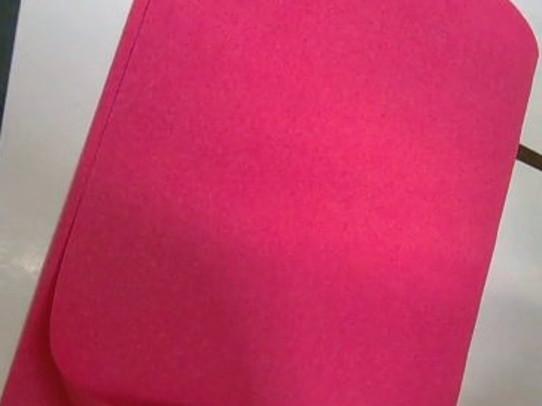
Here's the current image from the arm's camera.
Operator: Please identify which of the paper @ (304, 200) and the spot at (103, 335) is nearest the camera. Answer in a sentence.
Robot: Of the paper @ (304, 200) and the spot at (103, 335), the camera is closer to the spot at (103, 335).
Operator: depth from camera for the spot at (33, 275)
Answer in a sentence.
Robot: The camera sees the spot at (33, 275) at a depth of 69 millimetres.
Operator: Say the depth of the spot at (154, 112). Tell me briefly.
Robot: The camera depth at the spot at (154, 112) is 79 millimetres.
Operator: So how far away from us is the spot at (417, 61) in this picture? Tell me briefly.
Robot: The spot at (417, 61) is at a depth of 116 millimetres.
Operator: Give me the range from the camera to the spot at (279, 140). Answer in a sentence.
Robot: Relative to the camera, the spot at (279, 140) sits at a depth of 94 millimetres.
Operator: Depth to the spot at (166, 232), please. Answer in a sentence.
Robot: In this image, the depth of the spot at (166, 232) is roughly 80 millimetres.
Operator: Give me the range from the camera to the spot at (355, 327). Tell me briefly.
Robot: The spot at (355, 327) is at a depth of 107 millimetres.
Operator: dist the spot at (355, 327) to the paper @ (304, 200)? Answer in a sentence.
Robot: The direct distance between the spot at (355, 327) and the paper @ (304, 200) works out to 27 millimetres.
